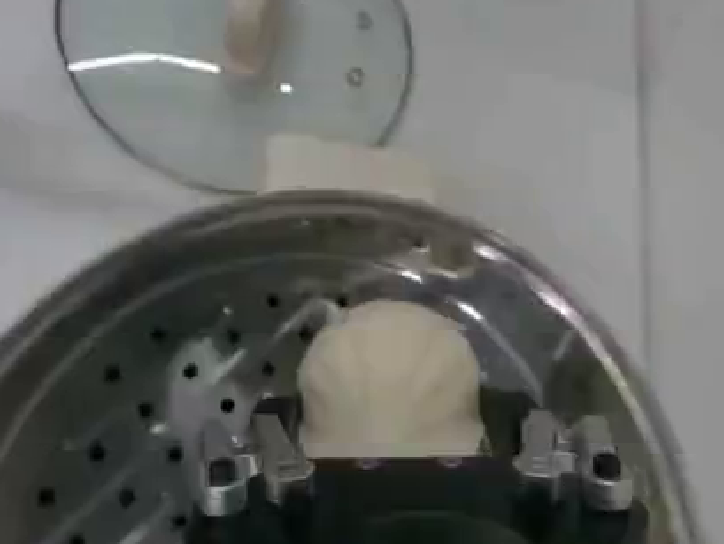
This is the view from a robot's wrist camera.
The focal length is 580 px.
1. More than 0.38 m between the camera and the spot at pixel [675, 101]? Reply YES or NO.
YES
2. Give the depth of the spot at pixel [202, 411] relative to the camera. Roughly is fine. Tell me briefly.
Maybe 0.26 m.
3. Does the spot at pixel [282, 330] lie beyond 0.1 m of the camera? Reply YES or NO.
YES
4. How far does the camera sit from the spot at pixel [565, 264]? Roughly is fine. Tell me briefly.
About 0.51 m.
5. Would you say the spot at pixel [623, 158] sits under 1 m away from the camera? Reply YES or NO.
YES
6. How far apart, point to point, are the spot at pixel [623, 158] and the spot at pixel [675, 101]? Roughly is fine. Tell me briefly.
My estimate is 0.07 m.
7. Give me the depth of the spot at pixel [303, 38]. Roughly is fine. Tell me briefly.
Roughly 0.49 m from the viewpoint.
